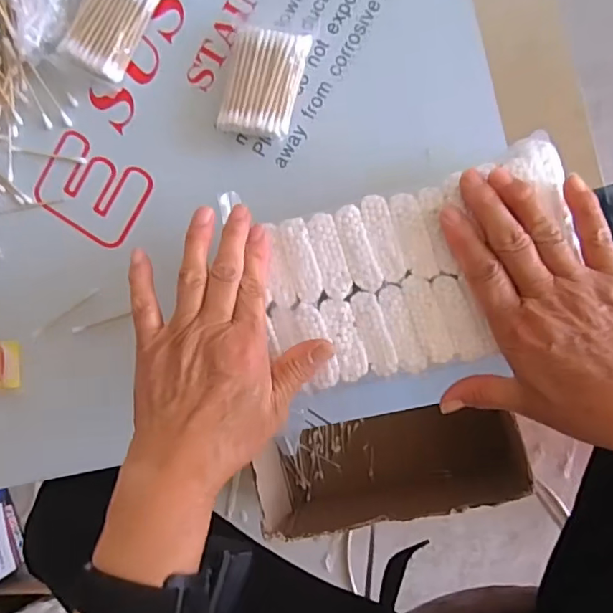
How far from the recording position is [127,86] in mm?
445

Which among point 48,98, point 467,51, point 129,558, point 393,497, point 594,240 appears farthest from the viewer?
point 393,497

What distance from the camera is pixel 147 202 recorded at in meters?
0.444

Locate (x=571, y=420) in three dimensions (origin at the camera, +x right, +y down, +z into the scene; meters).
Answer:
(0.141, 0.062, 0.295)

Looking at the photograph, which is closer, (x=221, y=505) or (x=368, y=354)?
(x=368, y=354)

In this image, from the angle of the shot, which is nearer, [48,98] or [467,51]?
[467,51]

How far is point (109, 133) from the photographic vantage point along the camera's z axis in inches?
17.68

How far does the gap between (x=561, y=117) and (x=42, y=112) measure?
0.400 metres

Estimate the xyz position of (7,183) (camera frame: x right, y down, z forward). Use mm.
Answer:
(-250, -101, 456)

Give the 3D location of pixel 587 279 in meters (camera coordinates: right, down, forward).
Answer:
(0.153, -0.014, 0.303)

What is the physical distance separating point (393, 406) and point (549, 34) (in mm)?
284

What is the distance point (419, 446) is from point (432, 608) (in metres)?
0.393

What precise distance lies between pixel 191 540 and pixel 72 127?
0.344 meters

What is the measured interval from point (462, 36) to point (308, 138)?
0.430 ft

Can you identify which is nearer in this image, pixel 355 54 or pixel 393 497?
pixel 355 54

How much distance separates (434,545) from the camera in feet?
2.757

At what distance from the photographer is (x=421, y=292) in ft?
1.117

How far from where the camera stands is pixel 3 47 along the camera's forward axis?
0.445 meters

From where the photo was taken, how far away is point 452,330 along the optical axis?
336 millimetres

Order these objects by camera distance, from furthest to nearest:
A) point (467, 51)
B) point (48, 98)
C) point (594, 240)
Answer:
point (48, 98) → point (467, 51) → point (594, 240)

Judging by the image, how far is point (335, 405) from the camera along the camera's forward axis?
0.417m

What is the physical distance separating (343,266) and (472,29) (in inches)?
8.22

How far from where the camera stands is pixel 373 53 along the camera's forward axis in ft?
1.383
